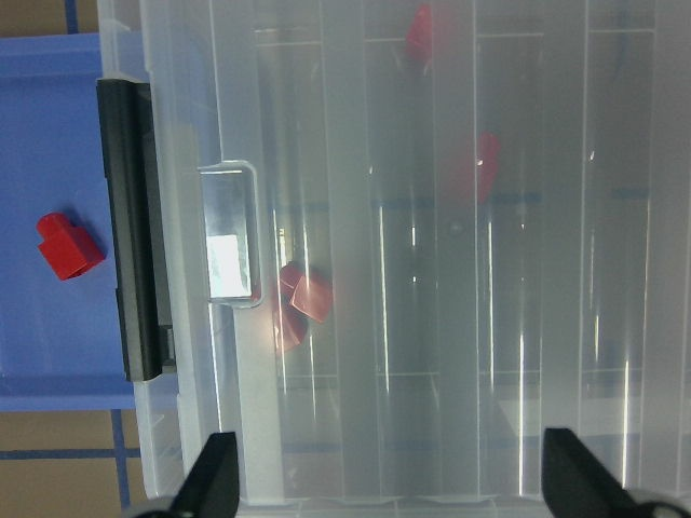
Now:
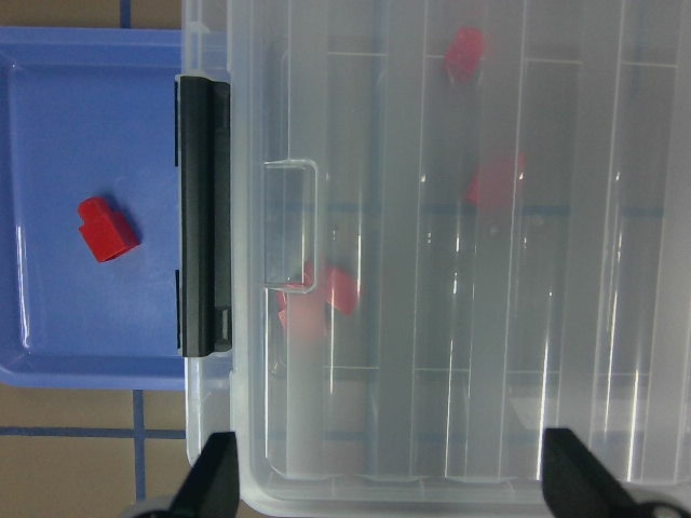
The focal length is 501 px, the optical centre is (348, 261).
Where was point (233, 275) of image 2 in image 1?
[175, 291]
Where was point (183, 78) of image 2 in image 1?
[100, 82]
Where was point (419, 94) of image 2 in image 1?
[360, 78]
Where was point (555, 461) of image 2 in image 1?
on the gripper
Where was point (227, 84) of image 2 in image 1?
[148, 85]
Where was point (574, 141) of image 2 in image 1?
[538, 118]
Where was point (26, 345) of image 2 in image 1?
out of view
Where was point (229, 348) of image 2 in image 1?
[175, 369]
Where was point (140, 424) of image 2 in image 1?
[121, 444]
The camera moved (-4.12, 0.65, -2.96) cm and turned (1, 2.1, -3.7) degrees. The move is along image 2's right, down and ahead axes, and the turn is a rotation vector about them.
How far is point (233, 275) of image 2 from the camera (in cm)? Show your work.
Match in image 1: (175, 291)
Lens distortion: small
Without the rotation = (175, 291) rotated by (-1, -2.1, 3.7) degrees = (152, 288)
Parallax in x = 152 - 233 = -81 px
Pixels from centre = 152 - 348 = -196 px
Depth = (focal length * move right - pixels from centre * move ahead) / parallax = (501 * (-4.12) - (-196) * (-2.96)) / (-81) = (-2064.12 - 580.16) / (-81) = -2644.28 / (-81) = 32.6 cm
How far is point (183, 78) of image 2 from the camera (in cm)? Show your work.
Match in image 1: (100, 82)
Lens distortion: small
Without the rotation = (100, 82) rotated by (-1, -2.1, 3.7) degrees = (90, 72)
Parallax in x = 90 - 183 = -93 px
Pixels from centre = 90 - 348 = -258 px
Depth = (focal length * move right - pixels from centre * move ahead) / parallax = (501 * (-4.12) - (-258) * (-2.96)) / (-93) = (-2064.12 - 763.68) / (-93) = -2827.8 / (-93) = 30.4 cm
